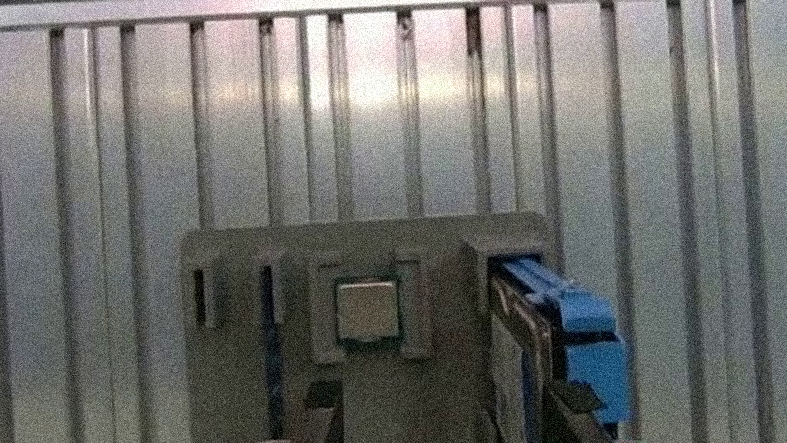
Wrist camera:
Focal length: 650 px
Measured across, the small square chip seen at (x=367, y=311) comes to 0.034 metres.
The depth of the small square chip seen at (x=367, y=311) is 0.351 metres.
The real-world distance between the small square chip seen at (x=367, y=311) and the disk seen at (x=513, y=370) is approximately 0.100 metres.
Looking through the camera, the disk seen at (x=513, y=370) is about 0.277 metres away.
